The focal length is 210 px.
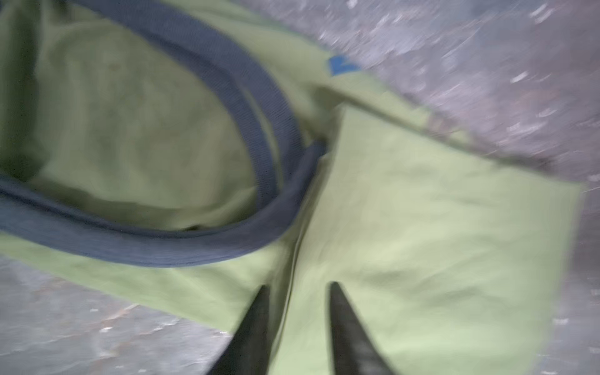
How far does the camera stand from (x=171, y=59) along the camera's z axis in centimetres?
13.8

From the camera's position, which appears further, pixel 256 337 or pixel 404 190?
pixel 404 190

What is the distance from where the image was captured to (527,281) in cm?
17.2

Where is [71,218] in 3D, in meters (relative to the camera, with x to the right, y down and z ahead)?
(-0.134, 0.020, 0.123)

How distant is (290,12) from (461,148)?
0.164 metres

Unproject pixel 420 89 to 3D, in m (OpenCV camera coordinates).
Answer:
(0.095, -0.067, 0.164)

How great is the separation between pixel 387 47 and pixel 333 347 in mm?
181

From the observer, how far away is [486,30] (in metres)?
0.171

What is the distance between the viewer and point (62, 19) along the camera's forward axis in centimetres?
12.8

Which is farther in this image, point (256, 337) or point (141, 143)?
point (141, 143)

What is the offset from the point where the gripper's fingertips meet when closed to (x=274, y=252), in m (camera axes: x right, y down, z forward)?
(-0.017, -0.005, 0.048)

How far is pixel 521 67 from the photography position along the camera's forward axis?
0.177 meters

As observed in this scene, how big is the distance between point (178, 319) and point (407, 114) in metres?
0.219

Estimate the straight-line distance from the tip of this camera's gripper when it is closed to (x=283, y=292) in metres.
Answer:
0.047

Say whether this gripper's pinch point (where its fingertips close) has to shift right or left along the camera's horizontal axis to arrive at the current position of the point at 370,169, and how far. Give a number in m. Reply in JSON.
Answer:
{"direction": "right", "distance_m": 0.049}

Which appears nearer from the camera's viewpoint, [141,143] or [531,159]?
[141,143]

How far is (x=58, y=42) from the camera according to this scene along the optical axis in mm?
128

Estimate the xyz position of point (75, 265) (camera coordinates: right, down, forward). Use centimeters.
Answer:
(-14.6, 5.1, 13.7)

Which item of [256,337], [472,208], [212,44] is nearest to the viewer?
[256,337]

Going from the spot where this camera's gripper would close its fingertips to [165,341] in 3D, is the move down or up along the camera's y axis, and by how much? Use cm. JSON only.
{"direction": "down", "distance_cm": 5.4}

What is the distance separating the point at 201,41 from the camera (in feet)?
0.444

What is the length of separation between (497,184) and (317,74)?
165 millimetres

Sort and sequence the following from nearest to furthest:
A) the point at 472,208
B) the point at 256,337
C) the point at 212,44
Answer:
the point at 256,337, the point at 212,44, the point at 472,208

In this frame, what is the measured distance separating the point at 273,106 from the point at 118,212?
0.122 metres

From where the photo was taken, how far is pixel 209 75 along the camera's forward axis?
0.141m

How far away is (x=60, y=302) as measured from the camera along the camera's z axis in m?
0.137

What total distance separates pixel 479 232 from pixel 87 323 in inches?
11.30
